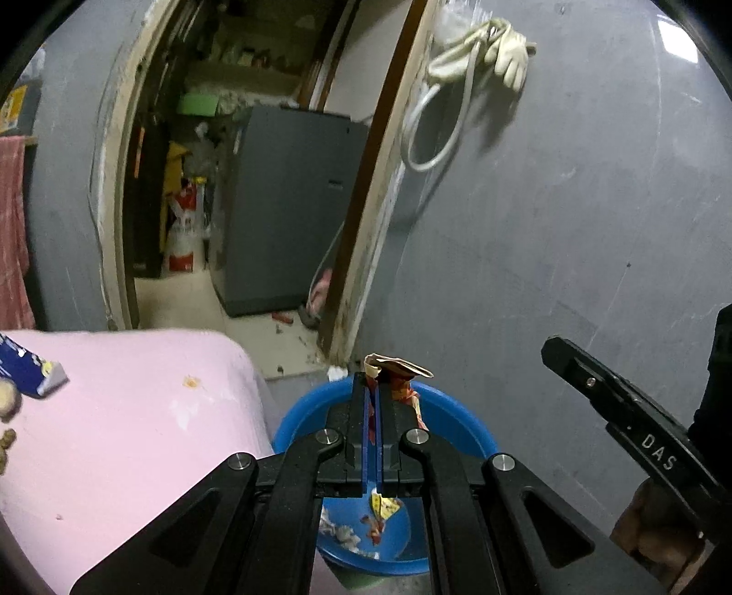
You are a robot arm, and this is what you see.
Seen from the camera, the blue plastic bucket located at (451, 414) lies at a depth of 363 millimetres.
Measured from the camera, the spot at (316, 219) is 1079 millimetres away.
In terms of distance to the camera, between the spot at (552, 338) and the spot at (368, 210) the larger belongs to the spot at (368, 210).
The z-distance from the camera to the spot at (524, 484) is 54 millimetres.
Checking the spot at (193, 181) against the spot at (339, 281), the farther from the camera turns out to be the spot at (193, 181).
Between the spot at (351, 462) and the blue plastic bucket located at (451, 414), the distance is 334 millimetres.
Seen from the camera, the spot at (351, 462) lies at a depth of 71 millimetres.
